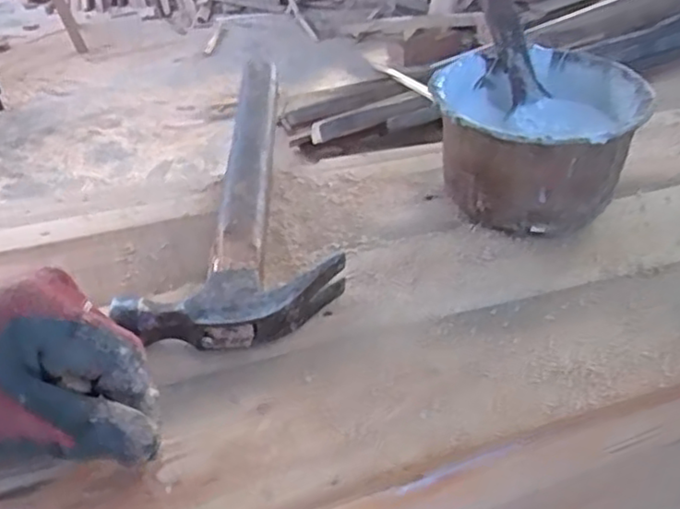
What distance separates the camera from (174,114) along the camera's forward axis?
2.665m

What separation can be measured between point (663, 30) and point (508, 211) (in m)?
2.315

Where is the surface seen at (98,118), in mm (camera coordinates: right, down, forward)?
(-935, -526, 2714)

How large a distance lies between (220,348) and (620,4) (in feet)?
8.761

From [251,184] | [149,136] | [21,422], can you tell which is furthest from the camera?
[149,136]

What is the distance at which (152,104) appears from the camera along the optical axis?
107.01 inches

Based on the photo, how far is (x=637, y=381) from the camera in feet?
1.225

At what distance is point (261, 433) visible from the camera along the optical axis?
1.122 ft

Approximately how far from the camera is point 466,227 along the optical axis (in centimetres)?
48.2

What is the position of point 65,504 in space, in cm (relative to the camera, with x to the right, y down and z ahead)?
(-12.0, 11.0, 30.8)

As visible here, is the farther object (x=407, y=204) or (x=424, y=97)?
(x=424, y=97)

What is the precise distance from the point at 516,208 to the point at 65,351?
11.42 inches

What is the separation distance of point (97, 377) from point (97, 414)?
18 millimetres

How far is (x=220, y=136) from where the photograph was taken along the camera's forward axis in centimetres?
257.3

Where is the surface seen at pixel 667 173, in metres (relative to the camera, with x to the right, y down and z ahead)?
(0.252, -0.062, 0.543)

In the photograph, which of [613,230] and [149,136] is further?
[149,136]

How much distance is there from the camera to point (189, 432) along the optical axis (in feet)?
1.121

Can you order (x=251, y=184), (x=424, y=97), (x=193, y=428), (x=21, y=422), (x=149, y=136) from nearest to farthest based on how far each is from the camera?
1. (x=21, y=422)
2. (x=193, y=428)
3. (x=251, y=184)
4. (x=424, y=97)
5. (x=149, y=136)

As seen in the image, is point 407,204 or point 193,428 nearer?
point 193,428

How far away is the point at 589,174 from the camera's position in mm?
438

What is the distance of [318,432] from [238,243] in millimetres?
136

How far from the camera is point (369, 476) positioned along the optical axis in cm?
32.4
